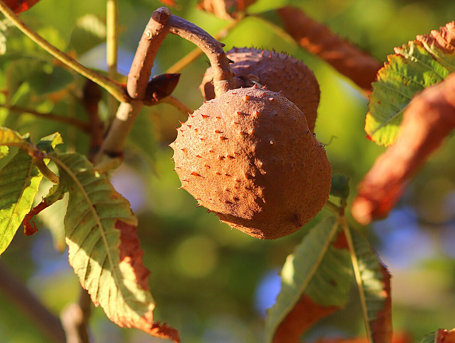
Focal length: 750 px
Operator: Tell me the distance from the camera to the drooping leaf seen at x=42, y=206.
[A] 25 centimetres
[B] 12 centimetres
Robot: A
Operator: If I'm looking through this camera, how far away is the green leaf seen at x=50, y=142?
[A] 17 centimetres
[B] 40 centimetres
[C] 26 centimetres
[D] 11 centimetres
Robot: C
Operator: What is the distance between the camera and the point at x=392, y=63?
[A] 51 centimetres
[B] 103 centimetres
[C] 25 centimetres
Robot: C
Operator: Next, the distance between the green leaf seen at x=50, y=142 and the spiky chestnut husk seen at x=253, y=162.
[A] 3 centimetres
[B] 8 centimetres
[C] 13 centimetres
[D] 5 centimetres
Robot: B
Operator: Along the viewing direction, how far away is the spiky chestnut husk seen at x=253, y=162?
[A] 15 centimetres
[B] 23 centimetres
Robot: B
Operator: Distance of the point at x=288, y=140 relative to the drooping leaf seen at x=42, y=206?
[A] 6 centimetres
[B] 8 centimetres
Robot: B
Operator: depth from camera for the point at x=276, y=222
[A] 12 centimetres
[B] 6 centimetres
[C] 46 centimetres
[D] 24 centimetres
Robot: D
